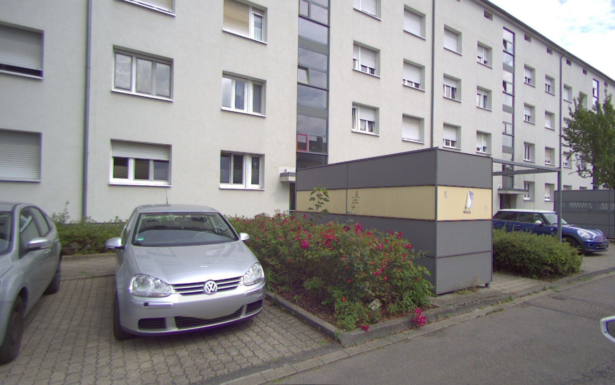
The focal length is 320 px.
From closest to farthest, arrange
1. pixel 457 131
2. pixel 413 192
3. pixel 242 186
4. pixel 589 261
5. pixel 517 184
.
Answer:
pixel 413 192
pixel 589 261
pixel 242 186
pixel 457 131
pixel 517 184

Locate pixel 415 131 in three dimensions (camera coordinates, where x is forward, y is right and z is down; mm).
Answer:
(17620, 5917, -3396)

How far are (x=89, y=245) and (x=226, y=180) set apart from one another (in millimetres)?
4882

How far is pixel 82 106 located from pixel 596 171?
2644cm

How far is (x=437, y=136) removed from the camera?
1814 cm

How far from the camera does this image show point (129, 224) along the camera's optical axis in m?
4.31

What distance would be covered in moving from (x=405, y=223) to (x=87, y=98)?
382 inches

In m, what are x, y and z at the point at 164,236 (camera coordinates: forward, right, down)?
(6.02, -2.77, 0.77)

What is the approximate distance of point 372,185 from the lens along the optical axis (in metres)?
6.15

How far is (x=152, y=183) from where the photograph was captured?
1031 centimetres

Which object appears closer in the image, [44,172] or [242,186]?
[44,172]

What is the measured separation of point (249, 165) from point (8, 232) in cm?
914

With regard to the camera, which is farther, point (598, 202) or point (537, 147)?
point (537, 147)

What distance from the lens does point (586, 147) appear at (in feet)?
63.6

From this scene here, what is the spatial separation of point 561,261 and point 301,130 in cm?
1144

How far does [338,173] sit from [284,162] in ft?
20.1

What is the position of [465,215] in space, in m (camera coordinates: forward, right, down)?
(5.39, 2.66, 0.34)

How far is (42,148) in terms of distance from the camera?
8.80 meters

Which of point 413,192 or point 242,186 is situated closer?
point 413,192

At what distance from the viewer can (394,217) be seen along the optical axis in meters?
5.62

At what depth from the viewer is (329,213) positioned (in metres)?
7.28

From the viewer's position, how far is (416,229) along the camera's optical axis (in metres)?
5.19

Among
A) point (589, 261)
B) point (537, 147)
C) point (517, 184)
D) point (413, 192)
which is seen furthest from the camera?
point (537, 147)
